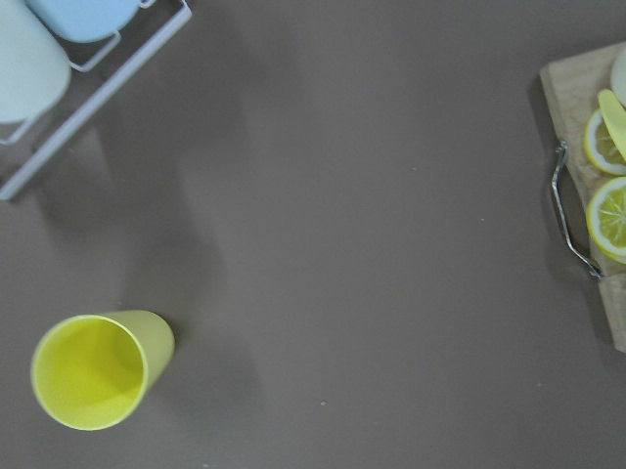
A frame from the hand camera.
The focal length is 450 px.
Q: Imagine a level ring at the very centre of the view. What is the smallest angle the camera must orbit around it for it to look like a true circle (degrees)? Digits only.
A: 2
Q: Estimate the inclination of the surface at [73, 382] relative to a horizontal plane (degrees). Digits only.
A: 81
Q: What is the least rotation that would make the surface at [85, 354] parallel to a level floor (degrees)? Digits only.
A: 82
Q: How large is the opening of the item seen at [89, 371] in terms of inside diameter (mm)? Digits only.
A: 71
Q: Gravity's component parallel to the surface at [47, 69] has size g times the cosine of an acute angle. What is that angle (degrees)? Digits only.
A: 16
